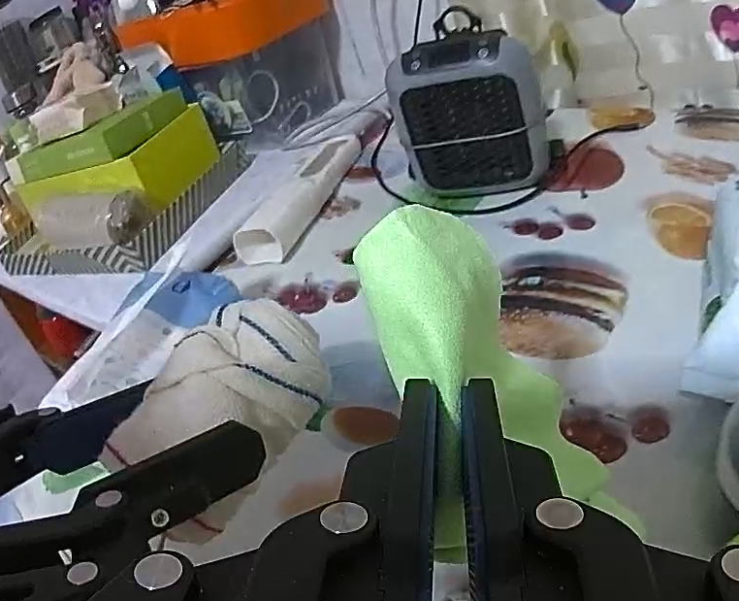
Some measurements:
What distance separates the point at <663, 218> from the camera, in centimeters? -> Looking through the camera, the point at <663, 218> is about 39.1cm away.
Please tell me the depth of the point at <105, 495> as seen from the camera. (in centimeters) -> The z-distance from the camera to the point at <105, 495> is 12.8cm.
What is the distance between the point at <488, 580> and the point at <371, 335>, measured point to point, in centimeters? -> The point at <371, 335> lies at a distance from the point at <488, 580> of about 32.7cm.
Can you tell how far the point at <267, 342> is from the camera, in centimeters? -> The distance between the lens and the point at <267, 342> is 17.8cm.
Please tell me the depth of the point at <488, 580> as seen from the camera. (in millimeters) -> The depth of the point at <488, 580> is 71mm.
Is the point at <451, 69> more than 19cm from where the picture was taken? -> Yes.
